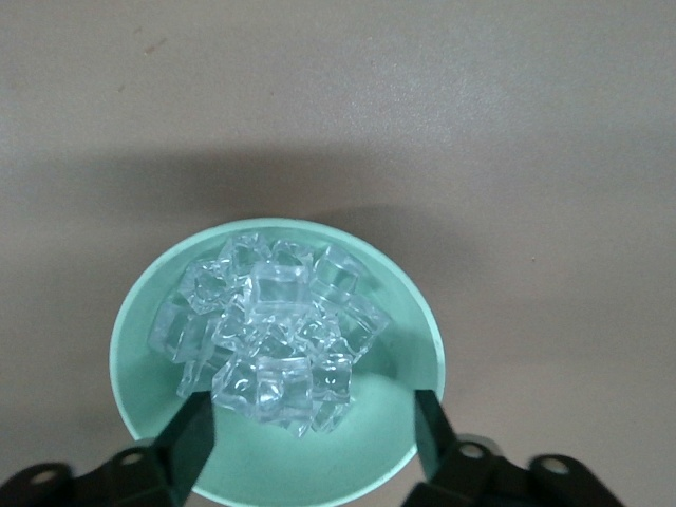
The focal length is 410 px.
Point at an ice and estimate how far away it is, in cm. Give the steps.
Pixel: (285, 379)
Edges: (258, 389), (311, 389)
Apparent size = 311 − 258 = 53 px
Physical size ≈ 2.5 cm
Depth = focal length × physical size / apparent size = 410 × 2.5 / 53 = 19.3 cm
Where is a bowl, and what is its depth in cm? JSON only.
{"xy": [259, 465], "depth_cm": 19.7}
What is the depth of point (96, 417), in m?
0.231
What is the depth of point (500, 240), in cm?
20.6
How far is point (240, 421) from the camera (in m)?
0.206
